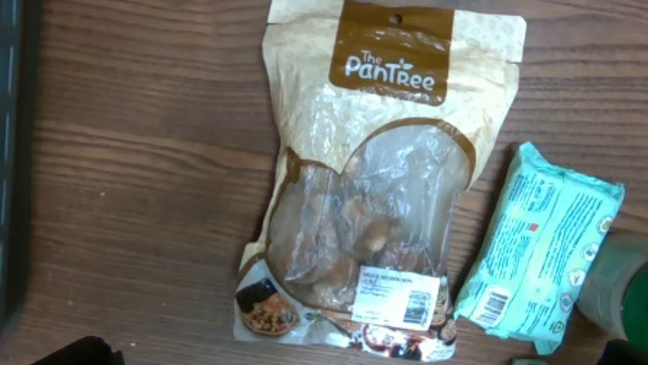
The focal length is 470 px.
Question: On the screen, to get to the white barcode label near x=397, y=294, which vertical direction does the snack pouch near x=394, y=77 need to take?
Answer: down

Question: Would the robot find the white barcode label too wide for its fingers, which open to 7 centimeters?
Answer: no

